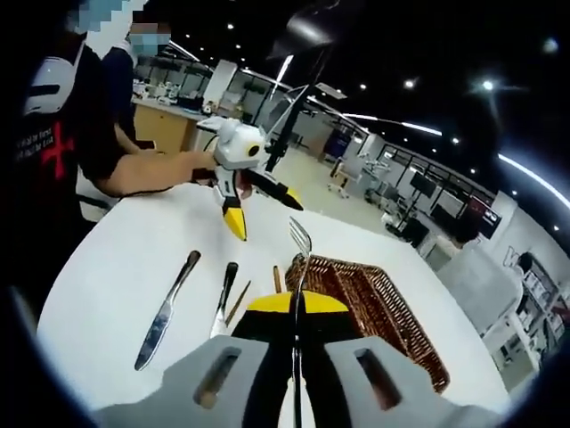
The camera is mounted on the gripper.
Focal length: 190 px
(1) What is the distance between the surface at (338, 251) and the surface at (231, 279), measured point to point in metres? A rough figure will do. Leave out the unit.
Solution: 0.3
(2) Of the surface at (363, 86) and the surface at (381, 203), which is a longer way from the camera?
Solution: surface at (381, 203)
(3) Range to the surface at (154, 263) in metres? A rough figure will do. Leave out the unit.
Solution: 0.2
